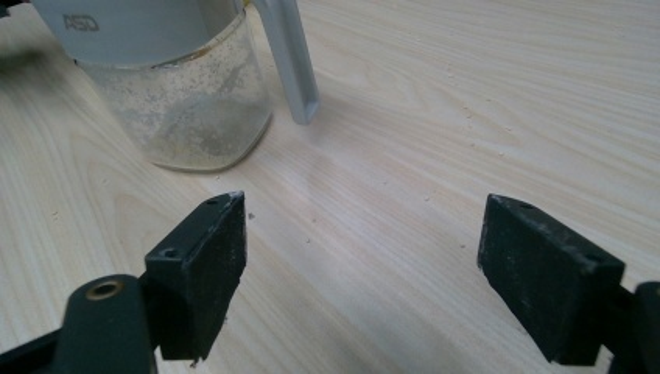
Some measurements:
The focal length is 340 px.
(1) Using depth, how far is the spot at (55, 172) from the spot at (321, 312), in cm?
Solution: around 18.7 cm
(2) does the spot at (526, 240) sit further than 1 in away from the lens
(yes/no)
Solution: yes
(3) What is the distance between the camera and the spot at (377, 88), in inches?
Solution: around 9.0 in
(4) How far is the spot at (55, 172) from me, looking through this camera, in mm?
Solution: around 203 mm
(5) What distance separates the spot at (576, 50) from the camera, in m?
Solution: around 0.233 m
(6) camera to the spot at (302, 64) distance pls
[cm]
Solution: around 16.0 cm
